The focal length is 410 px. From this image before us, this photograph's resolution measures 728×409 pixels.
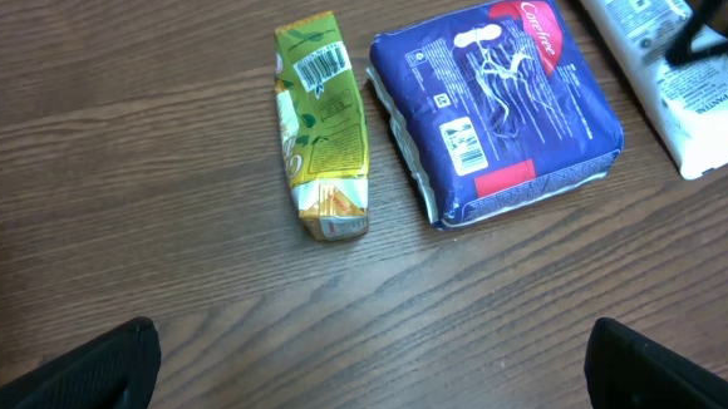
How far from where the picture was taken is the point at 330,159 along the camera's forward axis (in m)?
0.229

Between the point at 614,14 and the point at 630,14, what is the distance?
11 mm

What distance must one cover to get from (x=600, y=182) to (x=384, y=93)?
170 mm

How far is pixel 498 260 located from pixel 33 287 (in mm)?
301

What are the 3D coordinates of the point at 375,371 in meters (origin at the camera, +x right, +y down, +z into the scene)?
(0.007, 0.103, 0.253)

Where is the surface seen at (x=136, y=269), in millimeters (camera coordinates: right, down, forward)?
(-147, 42, 263)

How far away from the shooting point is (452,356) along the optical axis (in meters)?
0.257

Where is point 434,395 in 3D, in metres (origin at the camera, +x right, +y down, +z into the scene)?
(0.043, 0.117, 0.251)

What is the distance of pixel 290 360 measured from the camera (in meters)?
0.252

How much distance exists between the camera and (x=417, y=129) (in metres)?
0.244

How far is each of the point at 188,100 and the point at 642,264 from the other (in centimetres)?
34.0

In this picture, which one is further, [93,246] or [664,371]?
[93,246]

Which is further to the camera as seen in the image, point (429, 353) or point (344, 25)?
point (344, 25)

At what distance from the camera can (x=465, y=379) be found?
0.254 meters

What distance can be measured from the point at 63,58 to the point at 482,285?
345mm

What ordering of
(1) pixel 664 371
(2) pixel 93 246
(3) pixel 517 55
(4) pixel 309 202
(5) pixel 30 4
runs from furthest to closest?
1. (5) pixel 30 4
2. (2) pixel 93 246
3. (3) pixel 517 55
4. (4) pixel 309 202
5. (1) pixel 664 371

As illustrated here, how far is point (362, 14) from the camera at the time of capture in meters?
0.322

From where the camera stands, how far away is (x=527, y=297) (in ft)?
0.882

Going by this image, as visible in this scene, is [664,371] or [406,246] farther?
[406,246]

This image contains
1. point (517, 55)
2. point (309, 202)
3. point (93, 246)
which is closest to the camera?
point (309, 202)

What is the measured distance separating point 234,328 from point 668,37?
0.355 m

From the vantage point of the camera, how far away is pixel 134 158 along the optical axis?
282 mm

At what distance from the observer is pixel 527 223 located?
282 mm
